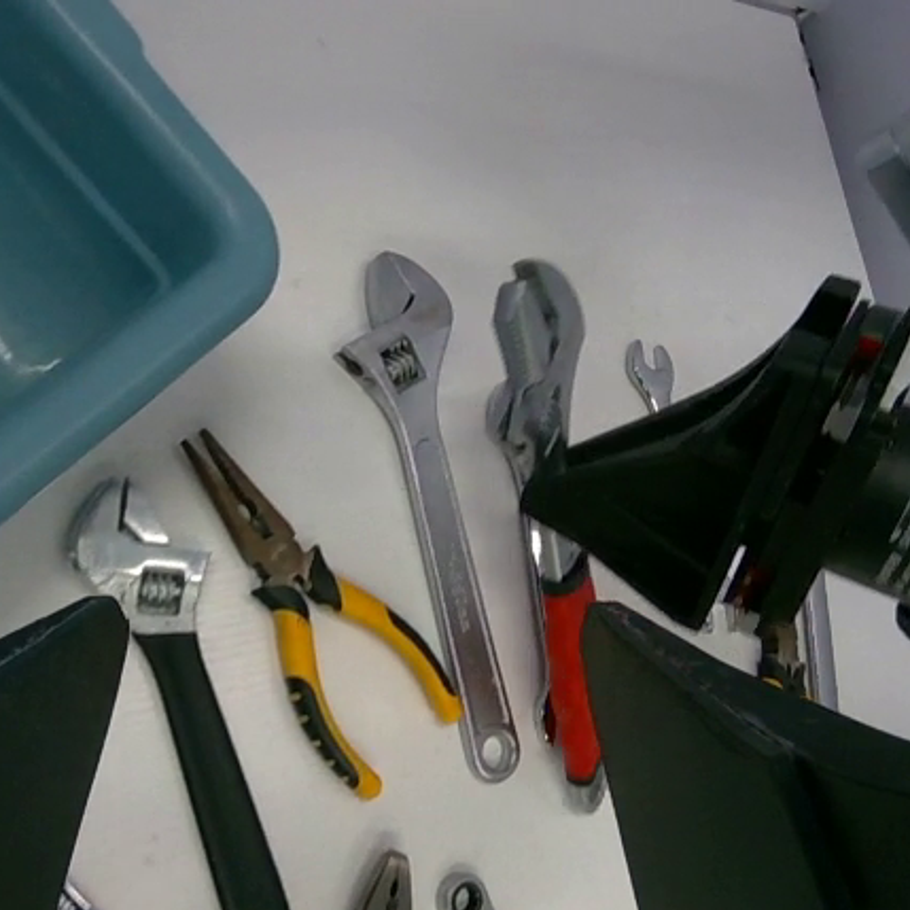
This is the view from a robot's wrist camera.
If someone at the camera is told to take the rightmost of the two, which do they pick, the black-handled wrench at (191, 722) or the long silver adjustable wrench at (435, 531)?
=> The long silver adjustable wrench.
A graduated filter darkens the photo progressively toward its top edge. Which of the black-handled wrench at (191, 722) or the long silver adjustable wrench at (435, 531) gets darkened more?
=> The long silver adjustable wrench.
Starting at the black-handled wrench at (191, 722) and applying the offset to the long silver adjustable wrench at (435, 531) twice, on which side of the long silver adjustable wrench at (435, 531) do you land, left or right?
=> Right.
